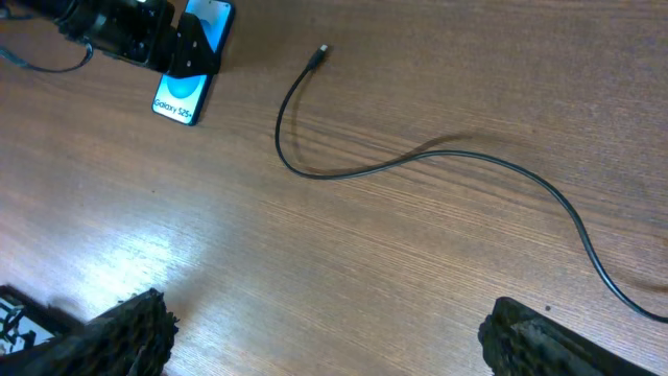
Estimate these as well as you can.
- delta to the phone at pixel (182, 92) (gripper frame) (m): left by 0.190, up by 0.003, forward by 0.361
